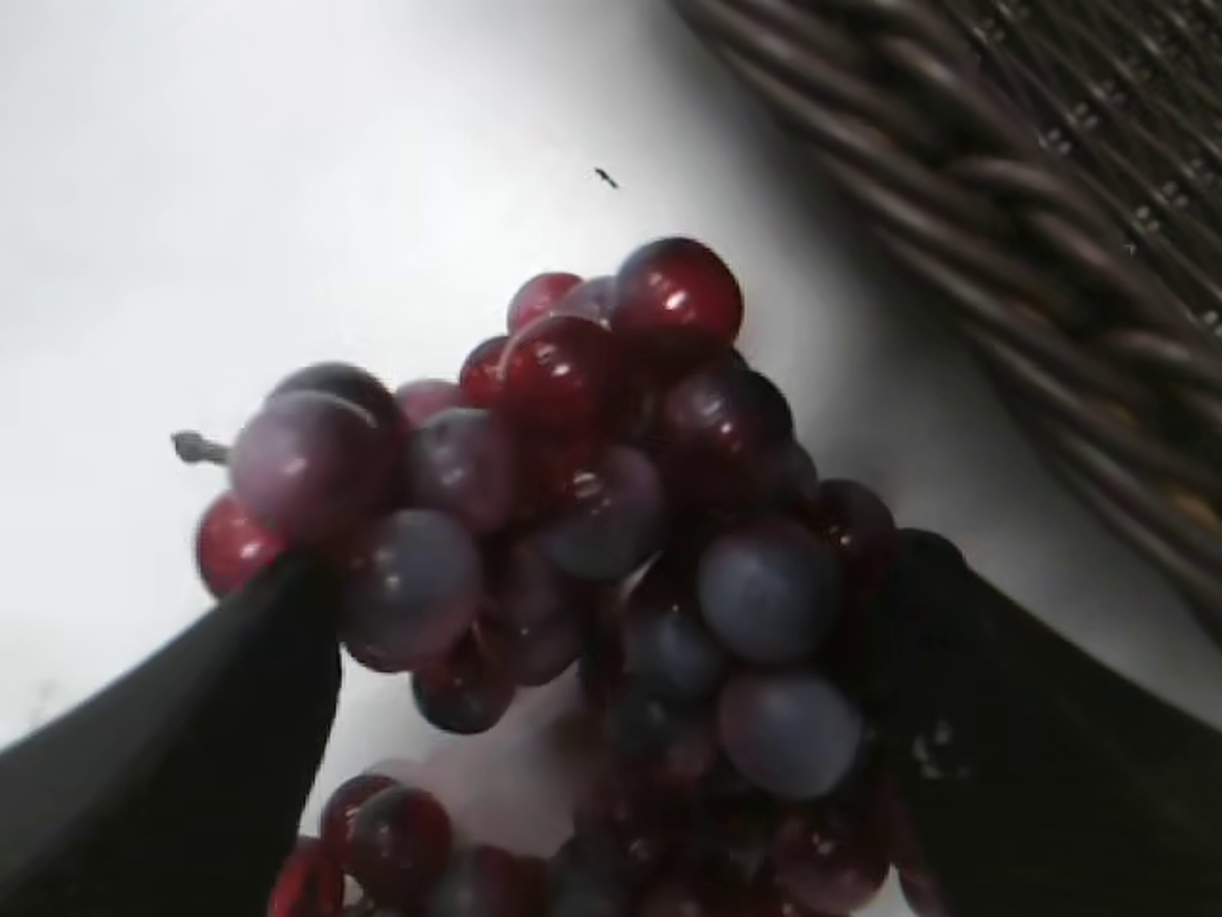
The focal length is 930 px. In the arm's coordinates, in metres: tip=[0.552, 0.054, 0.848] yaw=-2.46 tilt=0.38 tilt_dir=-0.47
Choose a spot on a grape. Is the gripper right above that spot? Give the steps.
Grape: pixel (613, 442)
Going straight down, the gripper lands at: (616, 599)
Error right in the picture ≈ 0.000 m
Error up in the picture ≈ 0.023 m
Picture right, in the arm's axes = (cos(yaw), sin(yaw)) = (cos(-2.46), sin(-2.46)) = (-0.777, -0.630)
Picture up, in the arm's axes = (-sin(yaw), cos(yaw)) = (0.630, -0.777)
Move = error right × picture right + error up × picture up = 0.000 × (-0.777, -0.630) + 0.023 × (0.630, -0.777) = (0.014, -0.018) m
Target = tip + move = (0.552, 0.054) + (0.014, -0.018) = (0.566, 0.036) m
Length of the move = √(0.014² + (-0.018)²) = 0.023 m
Lined up (within 0.02 m)? 0.023 ≥ 0.02, so no
